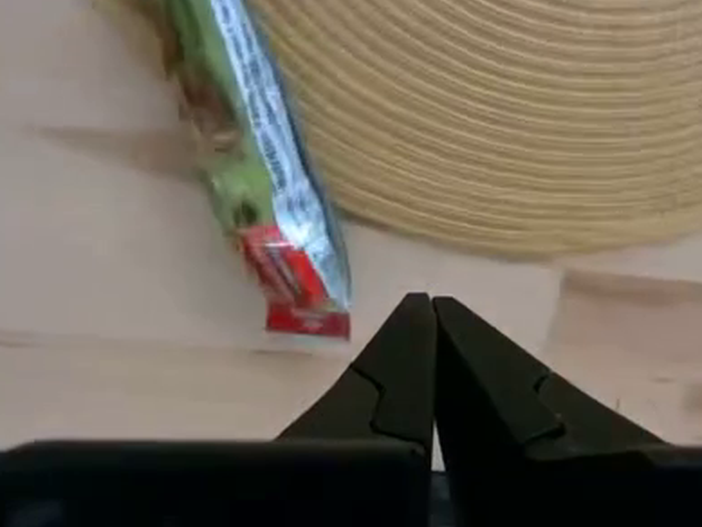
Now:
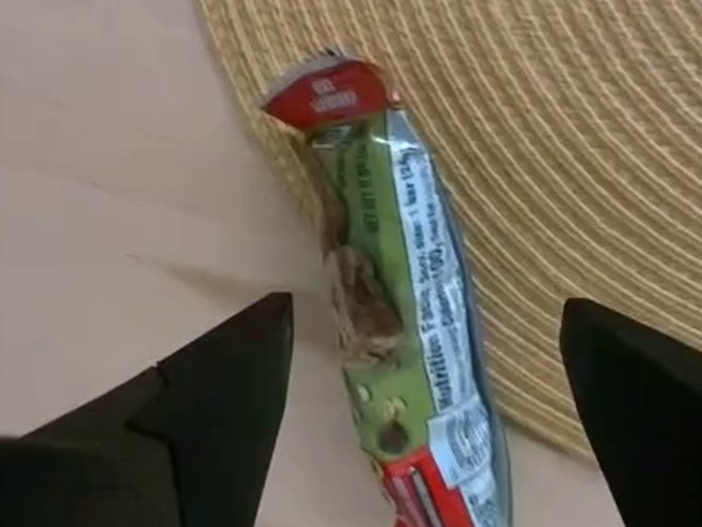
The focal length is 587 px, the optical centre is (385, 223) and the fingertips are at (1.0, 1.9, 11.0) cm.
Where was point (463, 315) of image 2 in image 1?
[285, 116]
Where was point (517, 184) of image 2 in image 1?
[314, 16]
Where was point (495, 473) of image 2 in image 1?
[331, 239]
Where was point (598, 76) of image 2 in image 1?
out of view
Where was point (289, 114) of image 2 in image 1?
out of view
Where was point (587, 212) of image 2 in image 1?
[368, 31]
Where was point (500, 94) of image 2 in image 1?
out of view
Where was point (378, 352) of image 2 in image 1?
[222, 148]
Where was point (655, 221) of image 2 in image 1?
[418, 32]
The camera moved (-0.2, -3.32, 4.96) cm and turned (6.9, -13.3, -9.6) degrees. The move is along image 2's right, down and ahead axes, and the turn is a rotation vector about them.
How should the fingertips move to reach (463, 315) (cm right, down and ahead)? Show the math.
In image 1: (285, 116)
Lens distortion: small
Corrected for the turn = (285, 116) rotated by (-6.9, 13.3, 9.6) degrees = (435, 185)
Disparity in y = 185 - 315 = -130 px
Pixels from centre = 185 - 223 = -38 px
Depth = (focal length · move down - pixels from centre · move ahead) / disparity = (587 · (-3.32) - (-38) · 4.96) / (-130) = (-1948.84 - (-188.48)) / (-130) = -1760.36 / (-130) = 13.5 cm
Right of the camera = (x - centre x) · depth / focal length = (463 - 385) · 13.5 / 587 = 1.8 cm
Down from the camera = (y - centre y) · depth / focal length = (315 - 223) · 13.5 / 587 = 2.1 cm
Offset = (right, down, depth) - fingertips = (1.8, 2.1, 13.5) - (1.0, 1.9, 11.0) = (0.8, 0.2, 2.5) cm
Would the fingertips close on that exact spot? no
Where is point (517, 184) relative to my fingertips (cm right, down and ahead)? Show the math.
In image 1: (314, 16)
Lens distortion: small
Corrected for the turn = (314, 16) rotated by (-6.9, 13.3, 9.6) degrees = (479, 94)
Disparity in y = 94 - 184 = -90 px
Pixels from centre = 94 - 223 = -129 px
Depth = (focal length · move down - pixels from centre · move ahead) / disparity = (587 · (-3.32) - (-129) · 4.96) / (-90) = (-1948.84 - (-639.84)) / (-90) = -1309 / (-90) = 14.5 cm
Right of the camera = (x - centre x) · depth / focal length = (517 - 385) · 14.5 / 587 = 3.3 cm
Down from the camera = (y - centre y) · depth / focal length = (184 - 223) · 14.5 / 587 = -1.0 cm
Offset = (right, down, depth) - fingertips = (3.3, -1.0, 14.5) - (1.0, 1.9, 11.0) = (2.3, -2.9, 3.5) cm
Would the fingertips close on that exact spot? no
